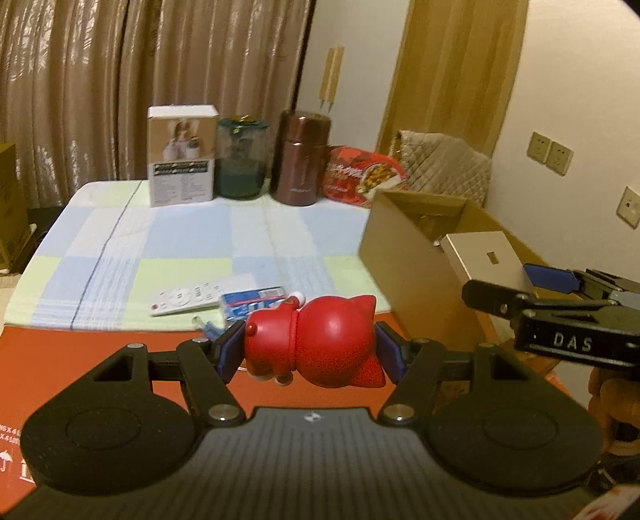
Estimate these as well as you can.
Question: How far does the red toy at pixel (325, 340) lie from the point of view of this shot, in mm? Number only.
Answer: 122

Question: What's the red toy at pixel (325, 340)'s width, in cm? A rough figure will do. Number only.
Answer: 4

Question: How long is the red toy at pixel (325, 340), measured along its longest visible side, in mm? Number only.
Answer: 59

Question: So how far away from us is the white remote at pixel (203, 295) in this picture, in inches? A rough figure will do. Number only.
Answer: 14

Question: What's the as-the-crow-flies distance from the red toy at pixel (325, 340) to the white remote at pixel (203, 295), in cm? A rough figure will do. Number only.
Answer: 27

